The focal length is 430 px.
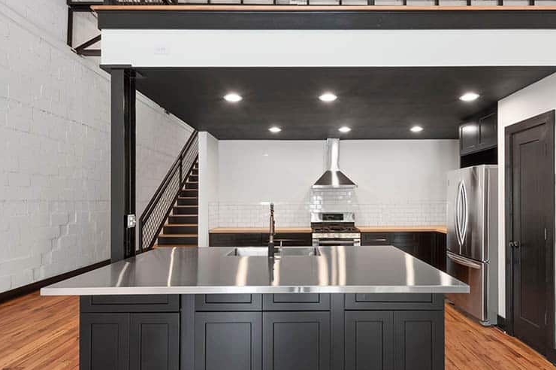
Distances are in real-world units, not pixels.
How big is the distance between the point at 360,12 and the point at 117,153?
2.19m

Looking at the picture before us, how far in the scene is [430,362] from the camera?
2.53m

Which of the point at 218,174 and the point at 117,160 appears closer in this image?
the point at 117,160

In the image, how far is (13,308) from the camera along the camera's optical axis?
200 inches

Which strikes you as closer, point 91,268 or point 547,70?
point 547,70

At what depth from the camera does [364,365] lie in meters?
2.56

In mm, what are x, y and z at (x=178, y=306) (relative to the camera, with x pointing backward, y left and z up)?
(-2614, 607, -743)

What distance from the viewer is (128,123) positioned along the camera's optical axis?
351 cm

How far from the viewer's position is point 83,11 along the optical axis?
6.70 meters

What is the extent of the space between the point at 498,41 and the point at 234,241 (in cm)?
454

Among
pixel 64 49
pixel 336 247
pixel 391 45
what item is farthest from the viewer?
pixel 64 49

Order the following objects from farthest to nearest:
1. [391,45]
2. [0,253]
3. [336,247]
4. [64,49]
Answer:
[64,49], [0,253], [336,247], [391,45]

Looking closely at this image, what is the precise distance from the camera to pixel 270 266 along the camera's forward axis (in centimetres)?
296

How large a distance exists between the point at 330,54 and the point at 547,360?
313 cm

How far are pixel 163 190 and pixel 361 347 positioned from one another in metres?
6.08

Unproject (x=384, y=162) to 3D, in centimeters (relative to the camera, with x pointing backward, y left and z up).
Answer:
(-731, -184, 38)

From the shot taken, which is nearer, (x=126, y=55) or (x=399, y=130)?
(x=126, y=55)

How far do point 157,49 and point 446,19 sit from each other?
2.25 metres

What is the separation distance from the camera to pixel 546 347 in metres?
3.54

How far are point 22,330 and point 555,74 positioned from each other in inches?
216

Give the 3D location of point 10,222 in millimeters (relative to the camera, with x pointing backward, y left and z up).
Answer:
(-5342, 3275, -468)

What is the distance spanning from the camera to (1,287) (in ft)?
17.1

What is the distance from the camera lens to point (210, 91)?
4127 millimetres
